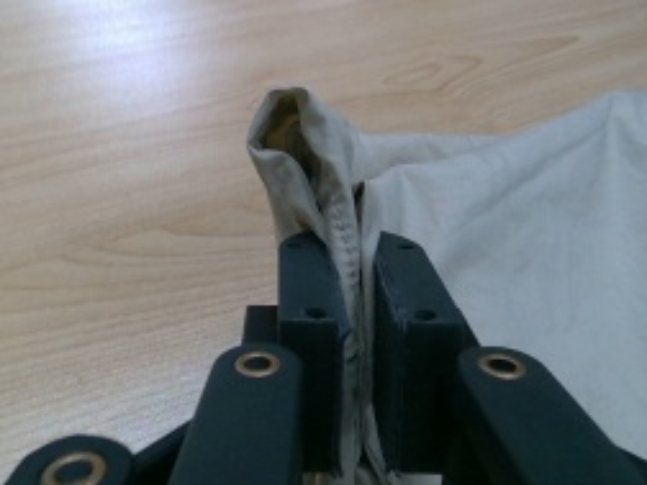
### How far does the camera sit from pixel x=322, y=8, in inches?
11.8

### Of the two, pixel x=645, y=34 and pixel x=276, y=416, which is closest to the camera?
pixel x=276, y=416

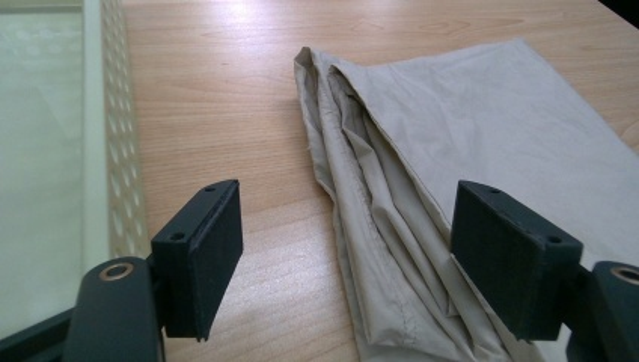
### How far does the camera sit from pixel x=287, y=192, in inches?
7.2

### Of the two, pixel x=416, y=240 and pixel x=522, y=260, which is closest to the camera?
pixel x=522, y=260

